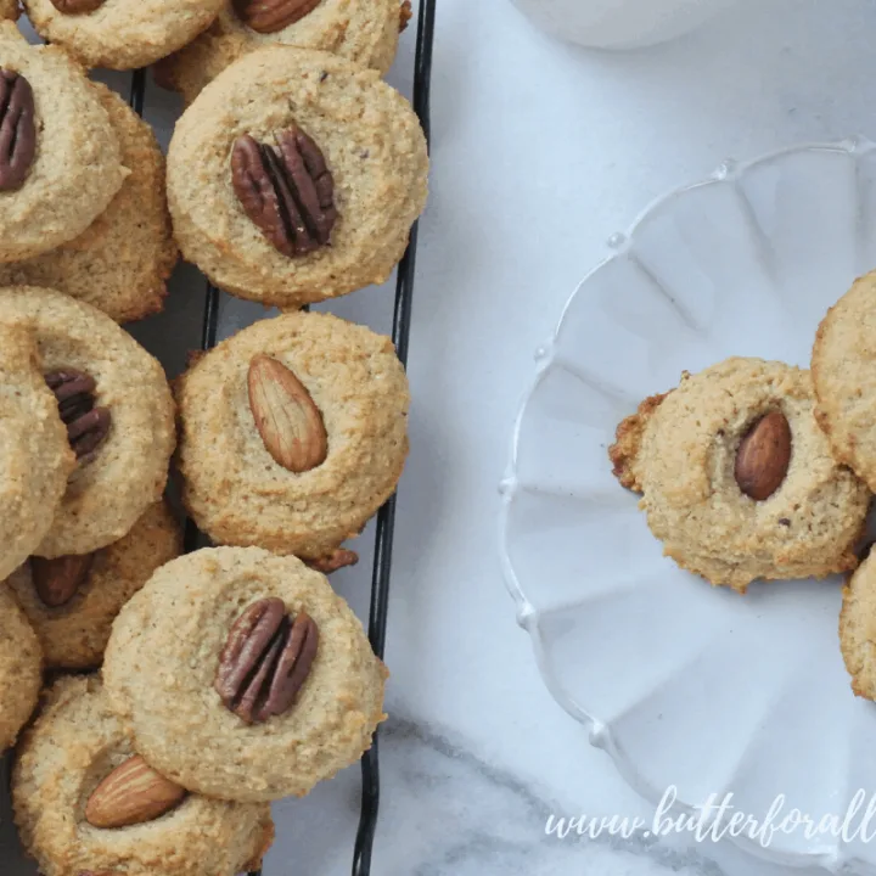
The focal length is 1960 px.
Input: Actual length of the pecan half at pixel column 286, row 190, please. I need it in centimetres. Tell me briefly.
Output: Approximately 2.6 centimetres.
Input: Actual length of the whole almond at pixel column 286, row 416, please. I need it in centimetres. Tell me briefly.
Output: Approximately 2.4 centimetres.
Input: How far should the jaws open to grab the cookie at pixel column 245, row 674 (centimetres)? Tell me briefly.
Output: About 5.3 centimetres across.
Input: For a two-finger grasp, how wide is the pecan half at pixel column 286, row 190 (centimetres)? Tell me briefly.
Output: Around 1.8 centimetres, I'd say.
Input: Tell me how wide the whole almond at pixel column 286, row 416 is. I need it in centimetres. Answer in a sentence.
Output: I'd estimate 1.2 centimetres.
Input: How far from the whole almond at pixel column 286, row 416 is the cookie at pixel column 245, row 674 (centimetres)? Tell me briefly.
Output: Around 5.1 centimetres, point to point.
